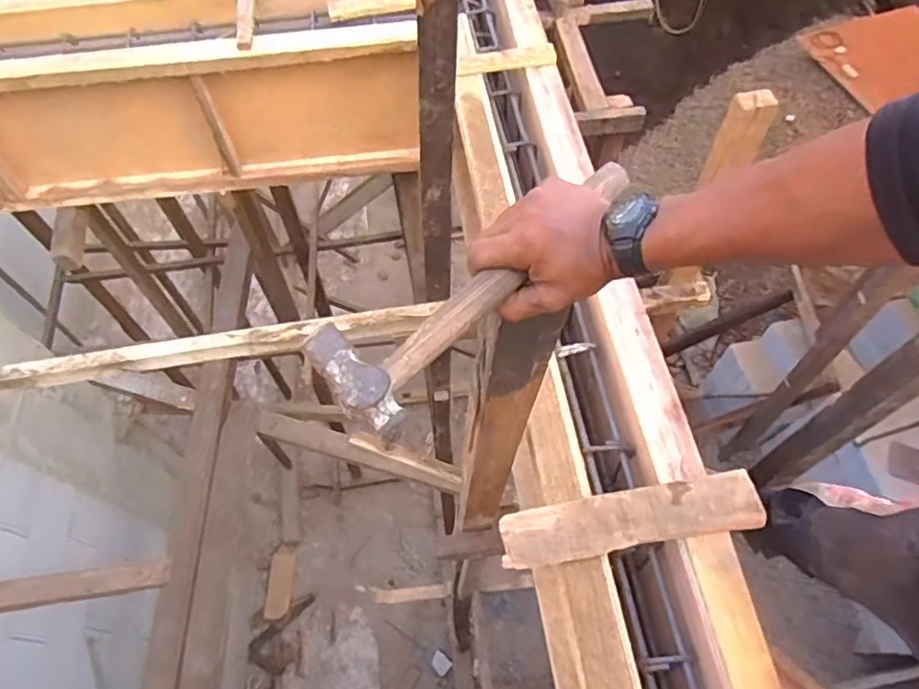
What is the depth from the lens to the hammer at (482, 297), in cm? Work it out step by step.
Edges: (612, 162), (364, 423)
Physical size parallel to the image plane ≈ 28.2 cm
Apparent size = √((612 − 364)² + (423 − 162)²) = 360 px
Focal length ≈ 600 px
Distance from the camera = focal length × physical size ÷ apparent size = 600 × 28.2 ÷ 360 = 47.0 cm
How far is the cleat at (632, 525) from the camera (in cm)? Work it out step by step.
Edges: (502, 544), (759, 497)
Physical size parallel to the image plane ≈ 35.7 cm
Apparent size = √((759 − 502)² + (544 − 497)²) = 261 px
Distance from the camera = focal length × physical size ÷ apparent size = 600 × 35.7 ÷ 261 = 82.1 cm
